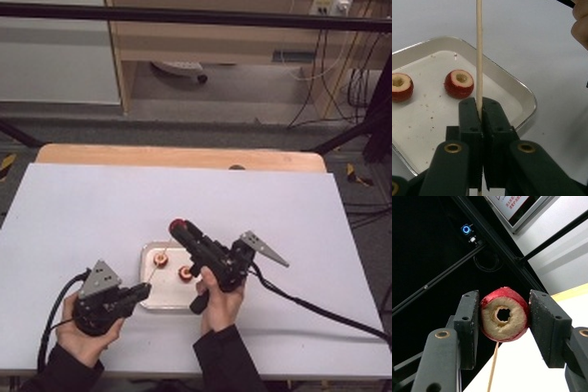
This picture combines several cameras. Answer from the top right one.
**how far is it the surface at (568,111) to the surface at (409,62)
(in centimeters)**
about 19 centimeters

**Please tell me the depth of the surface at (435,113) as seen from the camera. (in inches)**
about 8 inches

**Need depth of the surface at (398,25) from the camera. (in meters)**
about 0.28 meters

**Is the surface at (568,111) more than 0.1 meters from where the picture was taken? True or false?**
true

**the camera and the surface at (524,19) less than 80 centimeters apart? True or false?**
true

